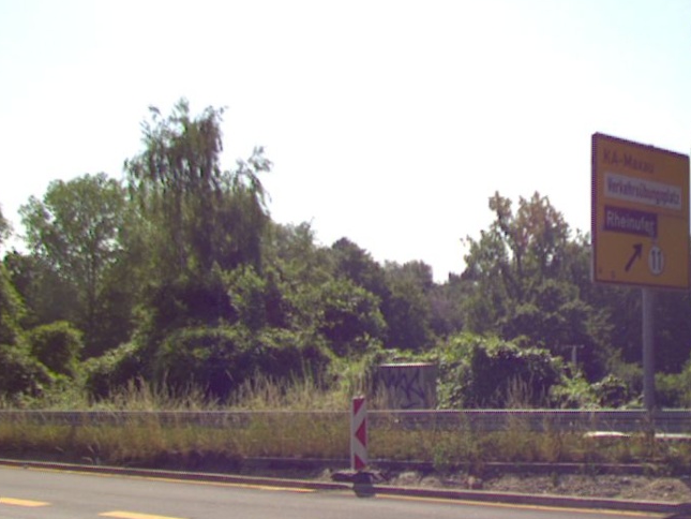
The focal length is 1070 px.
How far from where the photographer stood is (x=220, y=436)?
60.8 ft

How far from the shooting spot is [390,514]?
12167 millimetres

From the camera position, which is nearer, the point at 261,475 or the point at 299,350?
the point at 261,475

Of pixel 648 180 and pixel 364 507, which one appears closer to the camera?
pixel 364 507

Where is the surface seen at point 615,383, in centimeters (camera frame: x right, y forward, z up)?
(464, 1790, -204)

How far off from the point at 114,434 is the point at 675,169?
11859mm

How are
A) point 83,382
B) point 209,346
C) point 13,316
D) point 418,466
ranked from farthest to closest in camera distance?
point 83,382, point 13,316, point 209,346, point 418,466

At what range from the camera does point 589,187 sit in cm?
1328

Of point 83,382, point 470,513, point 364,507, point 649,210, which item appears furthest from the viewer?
point 83,382

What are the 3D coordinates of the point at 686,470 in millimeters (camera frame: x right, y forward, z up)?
(4397, 13298, -2621)

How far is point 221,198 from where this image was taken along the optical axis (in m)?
33.8

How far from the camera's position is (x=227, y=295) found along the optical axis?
1181 inches

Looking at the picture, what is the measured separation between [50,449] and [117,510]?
924 centimetres

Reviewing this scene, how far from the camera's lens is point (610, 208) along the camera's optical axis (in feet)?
45.4

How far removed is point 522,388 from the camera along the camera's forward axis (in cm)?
1787

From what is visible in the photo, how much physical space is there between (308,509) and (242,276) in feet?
58.8

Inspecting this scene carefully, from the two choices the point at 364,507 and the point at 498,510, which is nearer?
the point at 498,510

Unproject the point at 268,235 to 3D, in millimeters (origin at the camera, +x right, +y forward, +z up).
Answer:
(-2428, 35168, 725)

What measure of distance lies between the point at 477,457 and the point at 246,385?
12.4m

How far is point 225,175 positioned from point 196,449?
15545 millimetres

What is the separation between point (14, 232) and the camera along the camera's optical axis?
1228 inches

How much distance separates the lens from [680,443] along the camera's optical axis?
44.3 feet

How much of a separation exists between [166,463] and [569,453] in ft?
25.8
